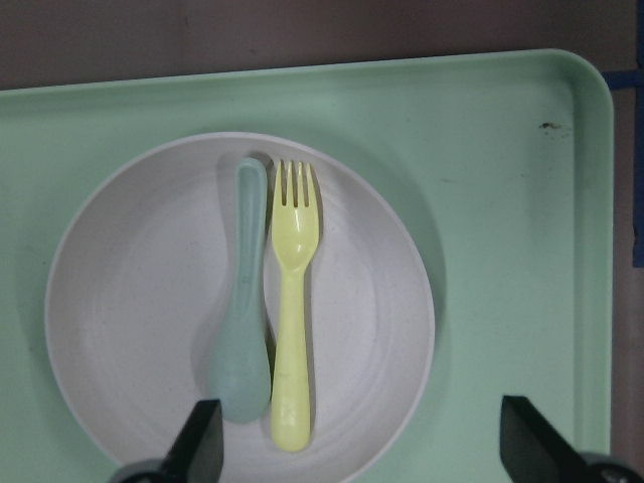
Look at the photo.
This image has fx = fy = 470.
| the fork at pixel (296, 223) sideways distance from gripper | 0.03 m to the left |
| tool tip to the plate at pixel (142, 274) | 0.15 m |
| the fork at pixel (296, 223) approach-axis distance ahead of gripper | 0.09 m |
| gripper-frame vertical shift to the fork at pixel (296, 223) | 0.06 m up |
